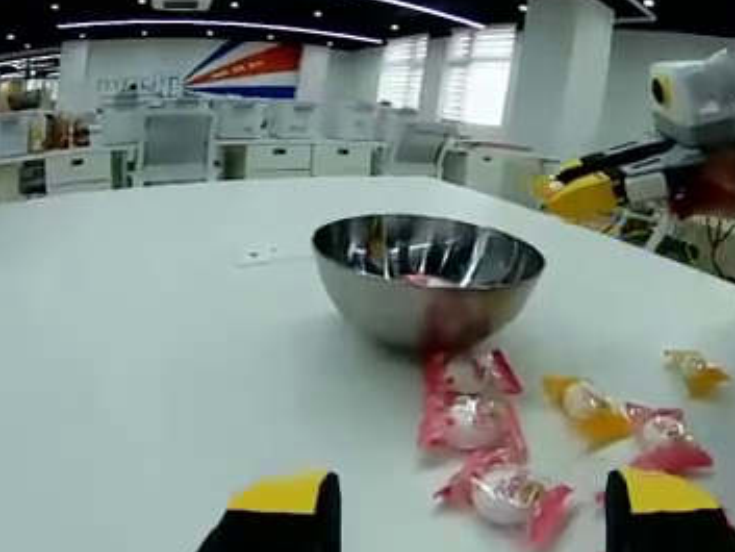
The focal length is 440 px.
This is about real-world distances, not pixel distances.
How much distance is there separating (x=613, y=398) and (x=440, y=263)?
210 mm

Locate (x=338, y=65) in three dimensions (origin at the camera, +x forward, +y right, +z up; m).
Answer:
(6.414, -0.599, 3.279)

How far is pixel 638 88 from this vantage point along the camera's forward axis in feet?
13.294

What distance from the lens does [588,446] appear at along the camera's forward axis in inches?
10.06

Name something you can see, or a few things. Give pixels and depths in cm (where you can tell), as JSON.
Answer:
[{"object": "loose marshmallows", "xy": [482, 425], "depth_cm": 25.9}, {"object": "steel bowl", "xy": [427, 278]}, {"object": "pink marshmallow", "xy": [507, 492], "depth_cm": 20.1}]

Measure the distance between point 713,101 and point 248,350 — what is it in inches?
16.74

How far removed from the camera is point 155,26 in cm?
584.5

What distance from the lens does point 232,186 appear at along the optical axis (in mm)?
1029

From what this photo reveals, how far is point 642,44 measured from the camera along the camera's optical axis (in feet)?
12.826

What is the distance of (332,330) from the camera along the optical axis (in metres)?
0.408

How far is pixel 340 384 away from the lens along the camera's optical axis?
1.078 feet

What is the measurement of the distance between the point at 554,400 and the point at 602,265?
1.417 feet

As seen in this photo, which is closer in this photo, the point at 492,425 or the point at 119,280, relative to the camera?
the point at 492,425

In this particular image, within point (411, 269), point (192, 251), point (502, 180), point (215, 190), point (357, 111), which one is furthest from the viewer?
point (502, 180)

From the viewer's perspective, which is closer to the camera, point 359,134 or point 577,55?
point 359,134

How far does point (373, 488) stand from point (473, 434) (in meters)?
0.072

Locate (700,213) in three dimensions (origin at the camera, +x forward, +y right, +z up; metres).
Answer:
(0.295, 0.281, 0.054)

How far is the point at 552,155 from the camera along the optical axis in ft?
12.772
